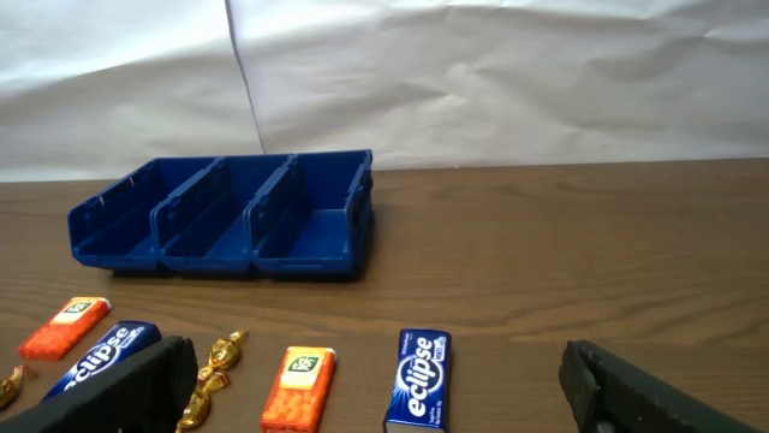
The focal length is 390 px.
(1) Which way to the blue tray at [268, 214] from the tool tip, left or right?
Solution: My answer: left.
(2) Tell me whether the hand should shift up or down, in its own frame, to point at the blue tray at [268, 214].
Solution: In the tool frame, the vertical direction toward the blue tray at [268, 214] is down.
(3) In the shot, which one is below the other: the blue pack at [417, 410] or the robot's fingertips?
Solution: In the shot, the blue pack at [417, 410] is below the robot's fingertips.
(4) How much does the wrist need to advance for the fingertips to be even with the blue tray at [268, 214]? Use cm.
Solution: I'd say 28.2 cm.
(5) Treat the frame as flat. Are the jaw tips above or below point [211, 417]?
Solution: The jaw tips appear above point [211, 417] in the frame.
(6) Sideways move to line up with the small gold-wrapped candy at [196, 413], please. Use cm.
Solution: Roughly 4.2 cm left for the small gold-wrapped candy at [196, 413].
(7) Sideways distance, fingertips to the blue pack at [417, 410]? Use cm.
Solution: Best guess: 2.0 cm right.
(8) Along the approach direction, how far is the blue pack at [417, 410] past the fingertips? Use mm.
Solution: 85 mm forward.
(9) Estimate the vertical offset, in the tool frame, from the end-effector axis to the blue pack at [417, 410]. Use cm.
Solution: For the arm to point straight at the blue pack at [417, 410], its up/down shift in gripper coordinates is 14.4 cm down.
